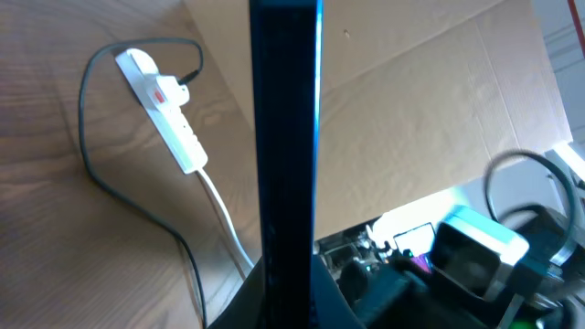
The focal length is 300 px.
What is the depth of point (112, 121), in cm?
38.6
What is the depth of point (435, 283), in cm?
21.6
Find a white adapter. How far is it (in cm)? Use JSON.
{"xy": [161, 95], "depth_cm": 43.4}
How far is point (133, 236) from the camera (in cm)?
34.2
